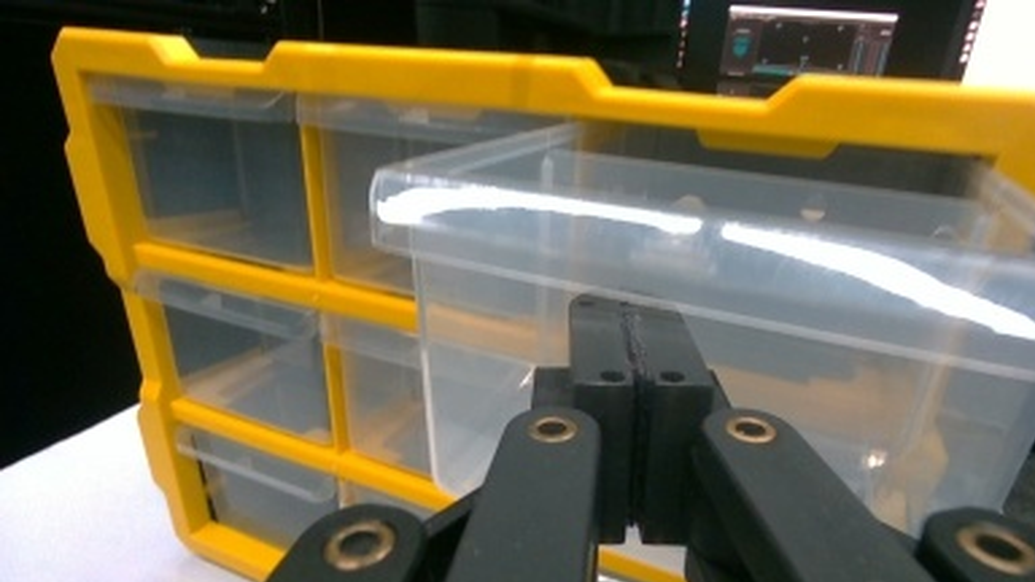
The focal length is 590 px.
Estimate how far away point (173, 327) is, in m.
0.325
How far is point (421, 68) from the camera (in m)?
0.206
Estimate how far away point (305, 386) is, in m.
0.302
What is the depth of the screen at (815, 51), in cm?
126.6
